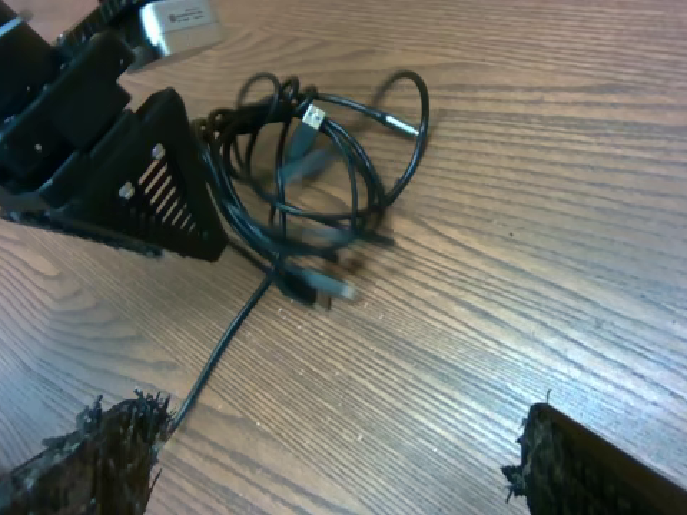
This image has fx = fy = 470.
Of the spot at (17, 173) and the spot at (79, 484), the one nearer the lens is the spot at (79, 484).
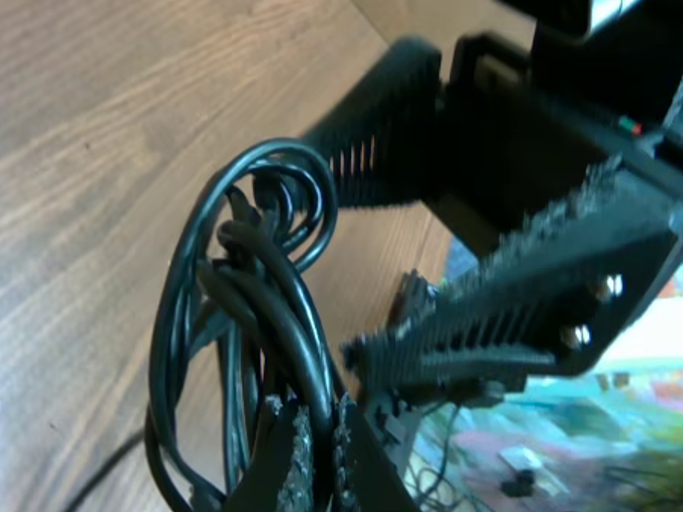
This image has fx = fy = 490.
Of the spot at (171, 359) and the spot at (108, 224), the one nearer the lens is the spot at (171, 359).
